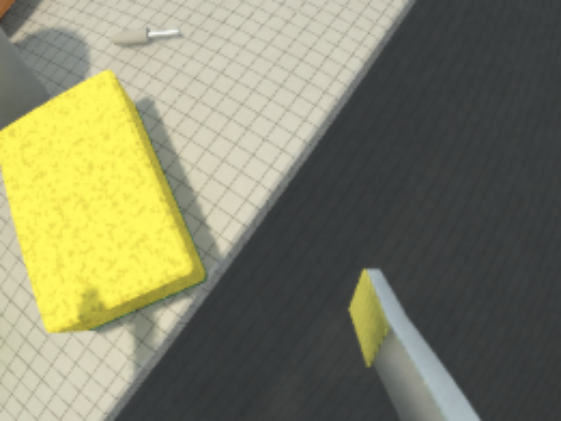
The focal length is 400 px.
### What depth does the camera see the plug seen at (140, 35) at? Tell me briefly.
The plug seen at (140, 35) sits 202mm from the camera.

### Measure the plug seen at (140, 35) to the sponge seen at (95, 209), straight line. Use a full sentence.
Measured in 3D, the distance from the plug seen at (140, 35) to the sponge seen at (95, 209) is 117mm.

### distance camera the spot at pixel (228, 316)
Use a full sentence.
Seen from the camera, the spot at pixel (228, 316) lies at a depth of 1002mm.

### between the spot at pixel (166, 318) and the sponge seen at (95, 209) which is further from camera
Use a full sentence.
Between the spot at pixel (166, 318) and the sponge seen at (95, 209), the greater distance from the camera belongs to the spot at pixel (166, 318).

### Looking at this photo, what's the depth of the spot at pixel (407, 243)? Use a full sentence.
The distance from the camera to the spot at pixel (407, 243) is 1067mm.

### How much is the distance from the spot at pixel (228, 316) to the spot at pixel (22, 265)? Use a full sentence.
The spot at pixel (22, 265) lies at a distance from the spot at pixel (228, 316) of about 863mm.

### I want to know how far the spot at pixel (211, 340) is from the camera. Use a full sentence.
Relative to the camera, the spot at pixel (211, 340) sits at a depth of 984mm.

### Tell which is farther away: the spot at pixel (151, 239) or the spot at pixel (364, 28). Use a full sentence.
Out of the spot at pixel (151, 239) and the spot at pixel (364, 28), the one further from the camera is the spot at pixel (364, 28).

